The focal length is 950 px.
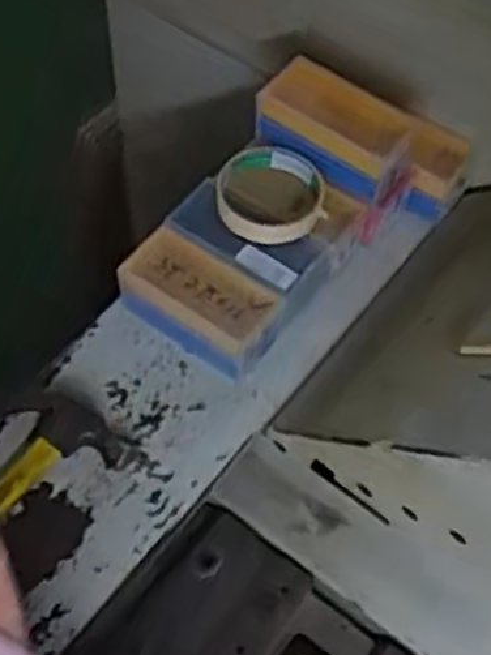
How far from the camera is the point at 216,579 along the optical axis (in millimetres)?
735

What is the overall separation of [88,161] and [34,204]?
132mm

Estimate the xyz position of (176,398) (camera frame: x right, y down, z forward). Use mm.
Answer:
(-53, 55, 748)

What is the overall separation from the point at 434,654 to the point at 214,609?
168mm

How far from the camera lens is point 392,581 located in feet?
2.384

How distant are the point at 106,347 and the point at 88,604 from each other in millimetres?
203

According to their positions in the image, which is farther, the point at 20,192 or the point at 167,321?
the point at 20,192

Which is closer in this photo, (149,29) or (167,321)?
(167,321)

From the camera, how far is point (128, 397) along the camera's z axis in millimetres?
752

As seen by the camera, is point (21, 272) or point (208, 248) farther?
point (21, 272)

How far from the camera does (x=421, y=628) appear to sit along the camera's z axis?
0.718 m

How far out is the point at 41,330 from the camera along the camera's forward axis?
5.514 feet

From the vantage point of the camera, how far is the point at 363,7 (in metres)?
0.799

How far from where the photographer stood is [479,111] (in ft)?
2.633

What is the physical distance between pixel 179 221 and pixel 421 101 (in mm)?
245

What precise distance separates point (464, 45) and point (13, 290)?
109.5cm

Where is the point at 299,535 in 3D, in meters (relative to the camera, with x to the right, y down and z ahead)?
(0.043, 0.166, 0.761)

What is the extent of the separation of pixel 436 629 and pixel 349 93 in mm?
425

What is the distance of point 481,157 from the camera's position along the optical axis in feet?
2.731

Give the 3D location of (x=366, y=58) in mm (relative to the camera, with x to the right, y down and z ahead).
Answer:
(108, -242, 841)

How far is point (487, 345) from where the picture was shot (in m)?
0.635

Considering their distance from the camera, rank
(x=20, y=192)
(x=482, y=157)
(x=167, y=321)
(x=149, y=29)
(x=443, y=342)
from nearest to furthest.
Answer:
(x=443, y=342)
(x=167, y=321)
(x=482, y=157)
(x=149, y=29)
(x=20, y=192)

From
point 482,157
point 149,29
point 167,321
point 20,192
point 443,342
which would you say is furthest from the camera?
point 20,192
